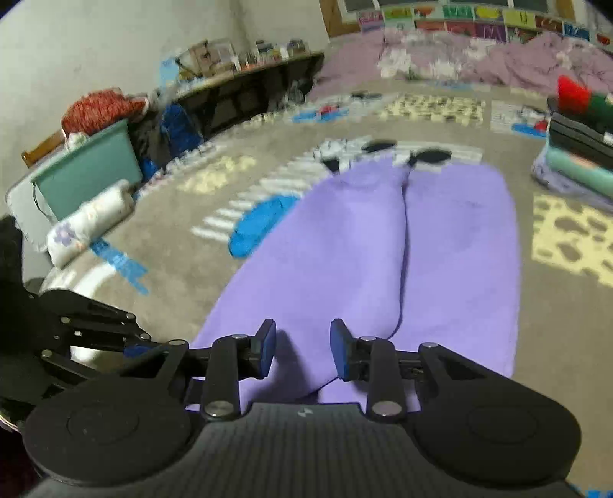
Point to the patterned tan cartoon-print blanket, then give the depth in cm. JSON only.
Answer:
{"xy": [184, 268], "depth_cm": 31.0}

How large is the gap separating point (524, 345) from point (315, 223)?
200mm

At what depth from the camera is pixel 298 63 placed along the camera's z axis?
1696 mm

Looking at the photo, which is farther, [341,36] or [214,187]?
[341,36]

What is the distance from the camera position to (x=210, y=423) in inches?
2.05

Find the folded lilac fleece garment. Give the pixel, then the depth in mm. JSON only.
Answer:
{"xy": [413, 245], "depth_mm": 224}

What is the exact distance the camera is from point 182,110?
3.866 feet

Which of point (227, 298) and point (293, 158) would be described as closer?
point (227, 298)

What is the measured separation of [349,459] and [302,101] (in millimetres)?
1798

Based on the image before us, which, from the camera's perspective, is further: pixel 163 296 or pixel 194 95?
pixel 194 95

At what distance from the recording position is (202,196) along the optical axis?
0.47 m

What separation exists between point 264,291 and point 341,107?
0.77 metres

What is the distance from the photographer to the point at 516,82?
760 millimetres

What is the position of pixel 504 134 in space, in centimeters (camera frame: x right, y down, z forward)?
(39.1, -24.2, 41.3)

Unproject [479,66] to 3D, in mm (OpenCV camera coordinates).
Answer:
(761, -826, 840)

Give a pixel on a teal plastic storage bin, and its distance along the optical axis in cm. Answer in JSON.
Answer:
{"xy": [88, 172], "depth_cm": 91.6}

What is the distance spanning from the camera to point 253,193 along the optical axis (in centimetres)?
41.9

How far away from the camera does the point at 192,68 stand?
1445 mm

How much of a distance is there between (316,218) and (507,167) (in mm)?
305

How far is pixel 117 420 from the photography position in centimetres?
4.4

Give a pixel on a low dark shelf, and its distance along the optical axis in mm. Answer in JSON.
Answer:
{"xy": [245, 92], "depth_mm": 1927}
